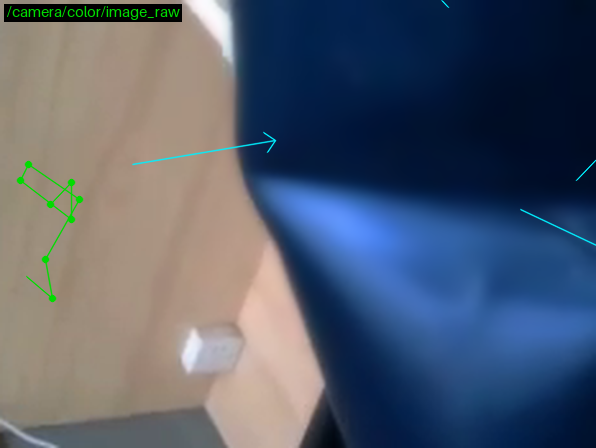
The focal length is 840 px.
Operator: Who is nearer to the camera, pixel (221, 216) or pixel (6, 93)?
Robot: pixel (6, 93)
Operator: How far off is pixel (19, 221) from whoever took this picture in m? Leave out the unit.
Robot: 1.24
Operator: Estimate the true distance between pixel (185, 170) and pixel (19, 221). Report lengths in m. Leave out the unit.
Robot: 0.24
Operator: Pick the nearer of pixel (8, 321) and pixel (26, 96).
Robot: pixel (26, 96)
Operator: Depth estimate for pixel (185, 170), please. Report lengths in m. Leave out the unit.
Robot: 1.30
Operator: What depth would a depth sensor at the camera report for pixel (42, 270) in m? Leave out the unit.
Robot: 1.31
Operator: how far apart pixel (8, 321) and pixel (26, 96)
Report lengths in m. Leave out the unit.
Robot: 0.38
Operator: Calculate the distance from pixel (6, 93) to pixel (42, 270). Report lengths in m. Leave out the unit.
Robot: 0.29
